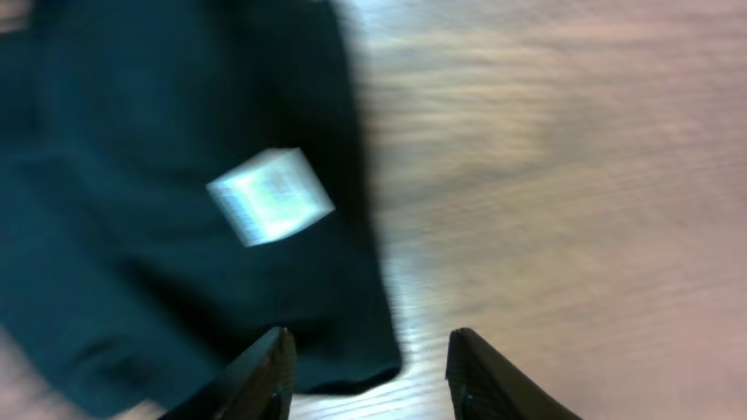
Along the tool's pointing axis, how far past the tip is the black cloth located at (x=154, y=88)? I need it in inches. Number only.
4.3

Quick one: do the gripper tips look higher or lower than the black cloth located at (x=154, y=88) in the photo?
Lower.

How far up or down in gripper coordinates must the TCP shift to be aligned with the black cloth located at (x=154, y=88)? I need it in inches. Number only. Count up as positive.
2.0

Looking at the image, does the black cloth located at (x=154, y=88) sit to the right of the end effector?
No.

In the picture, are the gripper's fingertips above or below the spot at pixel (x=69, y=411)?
Above.

